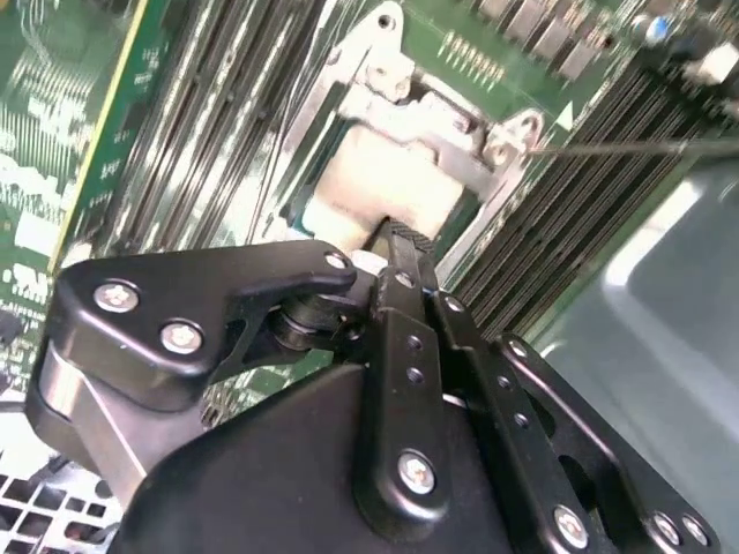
Out of the cpu at [377, 184] and the spot at pixel [171, 329], closest to the camera is the spot at pixel [171, 329].
Of the spot at pixel [28, 500] and the spot at pixel [471, 27], nearest the camera position is the spot at pixel [471, 27].
From the cpu at [377, 184] to the spot at pixel [209, 237] it is 2.4 inches.
In camera coordinates, the spot at pixel [42, 203] has a depth of 6.0 inches.
